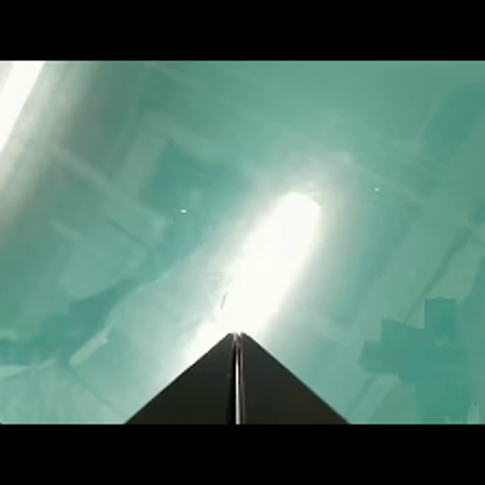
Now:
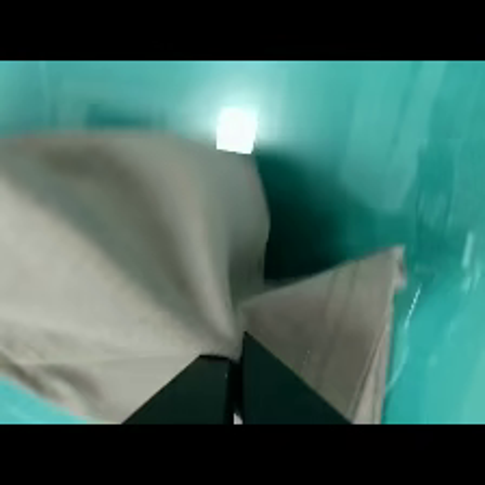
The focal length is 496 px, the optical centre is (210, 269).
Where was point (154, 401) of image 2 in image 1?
on the gripper
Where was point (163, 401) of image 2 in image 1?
on the gripper
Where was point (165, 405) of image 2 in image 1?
on the gripper
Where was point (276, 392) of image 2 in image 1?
on the gripper
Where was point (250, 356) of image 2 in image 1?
on the gripper
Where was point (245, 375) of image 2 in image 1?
on the gripper
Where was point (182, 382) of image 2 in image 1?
on the gripper
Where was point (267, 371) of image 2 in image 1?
on the gripper
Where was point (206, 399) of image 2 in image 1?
on the gripper
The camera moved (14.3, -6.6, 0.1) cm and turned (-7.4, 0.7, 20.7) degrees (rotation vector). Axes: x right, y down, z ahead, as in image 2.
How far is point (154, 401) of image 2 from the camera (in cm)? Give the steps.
Match in image 1: it moves with the camera, so can't triangulate
Depth by eye ≈ 11.5 cm
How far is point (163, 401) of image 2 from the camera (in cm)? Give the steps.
Match in image 1: it moves with the camera, so can't triangulate
Depth by eye ≈ 11.5 cm
